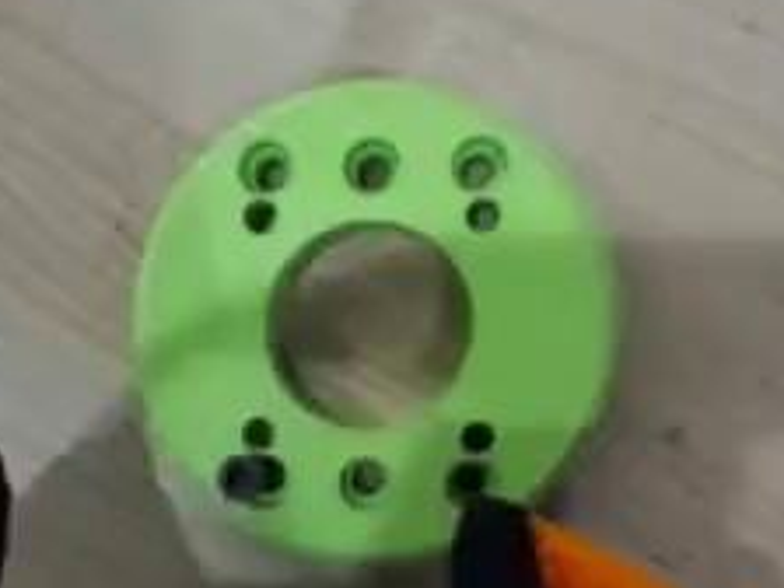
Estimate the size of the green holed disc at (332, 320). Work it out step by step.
True span: about 8.7 cm
Opposite edges: (134, 320), (614, 320)
Apparent span = 614 - 134 = 480 px
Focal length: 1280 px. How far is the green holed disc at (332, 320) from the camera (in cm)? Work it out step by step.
Distance from the camera = focal length * true span / apparent span = 1280 * 8.7 / 480 = 23.2 cm
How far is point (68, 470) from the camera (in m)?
0.263
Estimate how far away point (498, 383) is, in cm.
23.0
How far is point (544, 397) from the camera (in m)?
0.229
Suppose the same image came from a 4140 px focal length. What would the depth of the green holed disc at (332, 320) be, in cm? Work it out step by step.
Distance from the camera = focal length * true span / apparent span = 4140 * 8.7 / 480 = 75.0 cm
